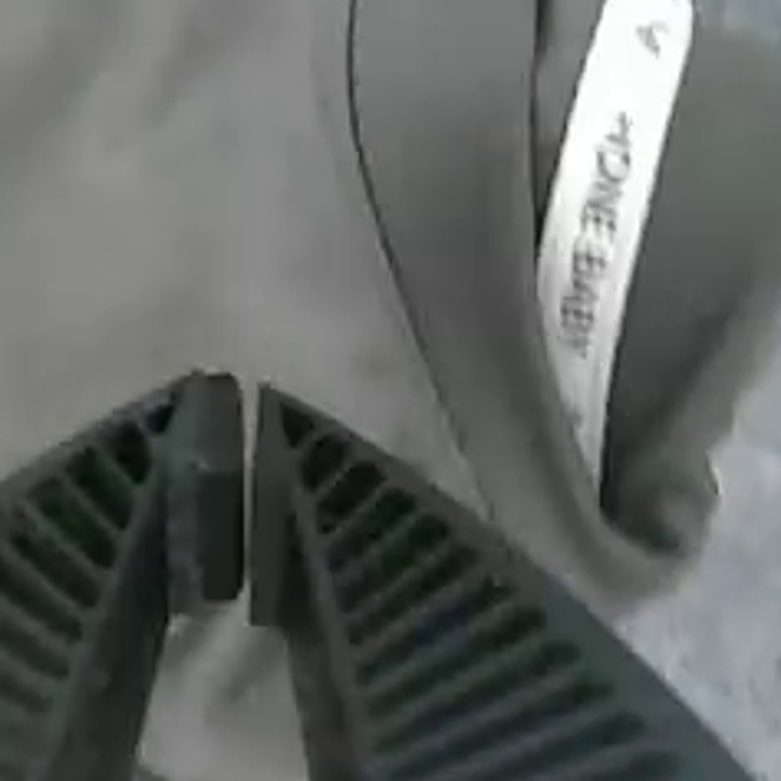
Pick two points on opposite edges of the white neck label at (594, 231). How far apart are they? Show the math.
Actual size ≈ 1.2 cm
Edge pixels: (546, 222), (639, 240)
Size in the image = √((639 − 546)² + (240 − 222)²) = 95 px
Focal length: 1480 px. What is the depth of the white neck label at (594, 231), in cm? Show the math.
Distance from the camera = focal length × actual size ÷ size in the image = 1480 × 1.2 ÷ 95 = 18.7 cm
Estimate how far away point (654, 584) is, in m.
0.182
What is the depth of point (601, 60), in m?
0.178
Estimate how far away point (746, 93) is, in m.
0.189
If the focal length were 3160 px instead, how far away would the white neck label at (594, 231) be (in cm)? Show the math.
Distance from the camera = focal length × actual size ÷ size in the image = 3160 × 1.2 ÷ 95 = 39.9 cm
